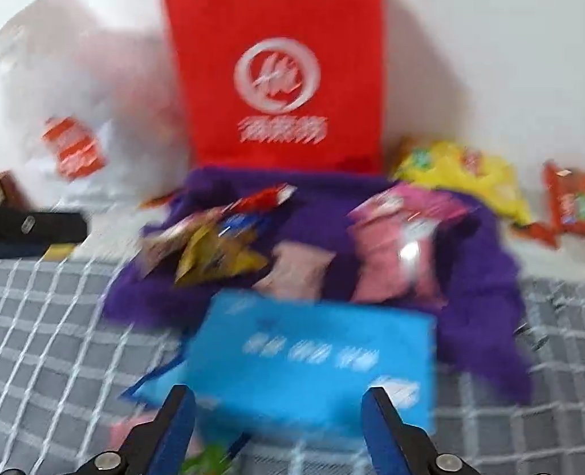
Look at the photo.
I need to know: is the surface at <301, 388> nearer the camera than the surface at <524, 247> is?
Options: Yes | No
Yes
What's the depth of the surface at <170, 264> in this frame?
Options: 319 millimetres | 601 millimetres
319 millimetres
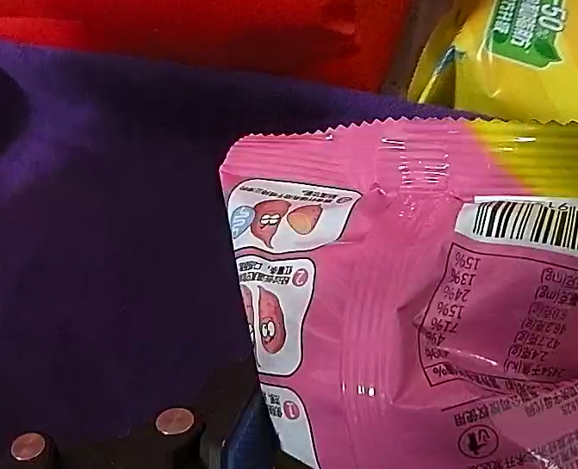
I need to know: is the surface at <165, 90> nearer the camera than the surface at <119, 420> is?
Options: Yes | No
No
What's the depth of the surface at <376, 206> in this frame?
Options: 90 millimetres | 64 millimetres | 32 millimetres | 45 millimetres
90 millimetres
